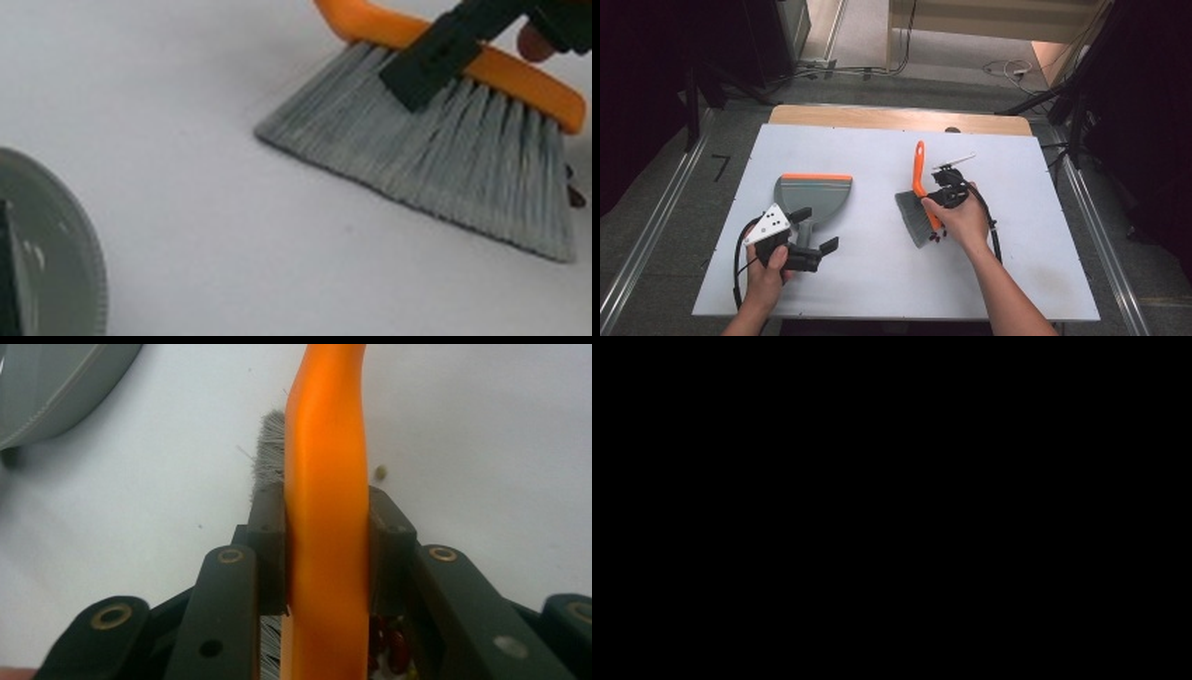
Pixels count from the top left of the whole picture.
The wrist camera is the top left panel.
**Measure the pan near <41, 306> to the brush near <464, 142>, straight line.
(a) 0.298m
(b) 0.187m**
(b) 0.187m

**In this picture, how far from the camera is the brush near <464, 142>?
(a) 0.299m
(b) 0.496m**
(a) 0.299m

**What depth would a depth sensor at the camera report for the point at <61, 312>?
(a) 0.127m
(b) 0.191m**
(b) 0.191m

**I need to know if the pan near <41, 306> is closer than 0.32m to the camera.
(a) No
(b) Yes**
(b) Yes

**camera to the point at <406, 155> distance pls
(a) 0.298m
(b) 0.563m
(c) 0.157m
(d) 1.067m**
(a) 0.298m

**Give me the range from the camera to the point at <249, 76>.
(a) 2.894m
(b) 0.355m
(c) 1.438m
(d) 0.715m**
(b) 0.355m

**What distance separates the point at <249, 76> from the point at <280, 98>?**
0.024m

